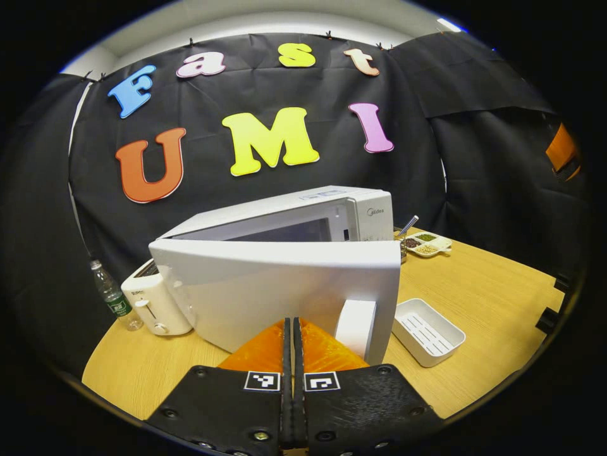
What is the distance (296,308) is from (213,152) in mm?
692

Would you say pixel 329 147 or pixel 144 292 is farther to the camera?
pixel 329 147

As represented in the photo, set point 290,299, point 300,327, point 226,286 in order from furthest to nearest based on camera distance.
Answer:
1. point 226,286
2. point 290,299
3. point 300,327

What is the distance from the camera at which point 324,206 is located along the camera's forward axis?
31.4cm

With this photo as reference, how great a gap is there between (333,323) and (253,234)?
0.644 feet

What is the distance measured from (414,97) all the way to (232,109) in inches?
34.50

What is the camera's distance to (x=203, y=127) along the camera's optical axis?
0.60m

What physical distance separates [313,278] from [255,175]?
64.5 cm

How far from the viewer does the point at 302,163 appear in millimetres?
739

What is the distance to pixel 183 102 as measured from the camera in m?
0.54

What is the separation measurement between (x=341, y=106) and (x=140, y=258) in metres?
1.08

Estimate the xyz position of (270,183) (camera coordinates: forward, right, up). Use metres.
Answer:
(0.716, -0.118, 0.186)

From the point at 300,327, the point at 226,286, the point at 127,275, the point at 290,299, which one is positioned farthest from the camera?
the point at 127,275

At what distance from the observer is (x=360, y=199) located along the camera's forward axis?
0.969ft

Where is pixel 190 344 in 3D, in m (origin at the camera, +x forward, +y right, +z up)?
(0.290, -0.223, -0.261)

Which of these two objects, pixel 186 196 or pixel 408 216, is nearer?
pixel 186 196

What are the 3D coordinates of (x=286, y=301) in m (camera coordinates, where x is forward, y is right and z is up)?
(0.147, -0.013, -0.065)

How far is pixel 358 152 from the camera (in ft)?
2.53

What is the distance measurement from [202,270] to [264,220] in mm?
135

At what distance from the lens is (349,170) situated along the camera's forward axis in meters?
0.78

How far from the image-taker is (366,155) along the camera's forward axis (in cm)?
77.8

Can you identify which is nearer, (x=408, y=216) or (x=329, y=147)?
(x=329, y=147)

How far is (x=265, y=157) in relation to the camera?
2.285 ft
